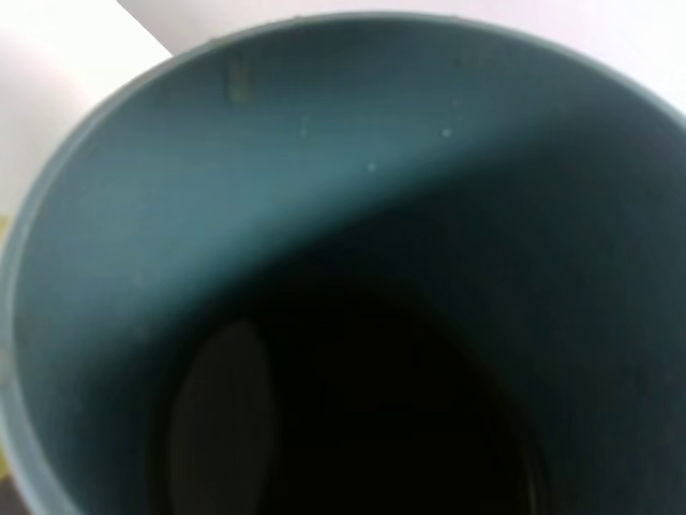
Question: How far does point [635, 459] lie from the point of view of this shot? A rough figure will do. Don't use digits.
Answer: Ten centimetres.

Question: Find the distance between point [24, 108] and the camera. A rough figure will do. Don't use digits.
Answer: Twenty-seven centimetres.

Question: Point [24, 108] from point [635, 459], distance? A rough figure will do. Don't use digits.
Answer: Twenty-six centimetres.

